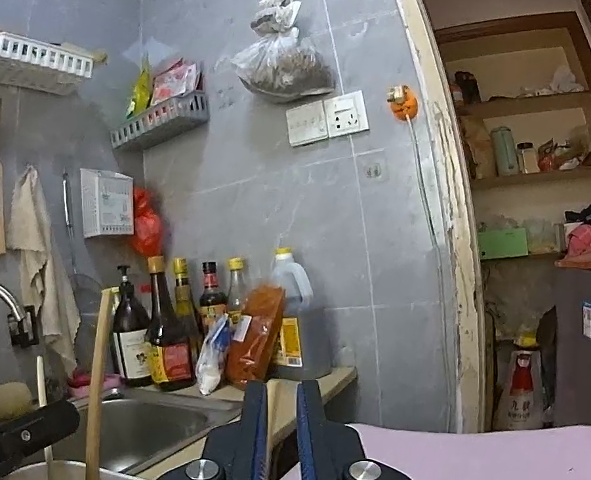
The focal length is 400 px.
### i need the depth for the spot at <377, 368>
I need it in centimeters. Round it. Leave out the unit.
76

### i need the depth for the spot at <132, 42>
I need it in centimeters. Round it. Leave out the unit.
106

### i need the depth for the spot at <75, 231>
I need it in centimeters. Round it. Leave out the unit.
83

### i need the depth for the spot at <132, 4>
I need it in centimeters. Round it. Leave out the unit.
107

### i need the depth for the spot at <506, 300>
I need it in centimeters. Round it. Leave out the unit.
182

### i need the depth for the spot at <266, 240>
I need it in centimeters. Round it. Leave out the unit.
87

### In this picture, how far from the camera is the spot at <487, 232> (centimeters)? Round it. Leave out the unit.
174

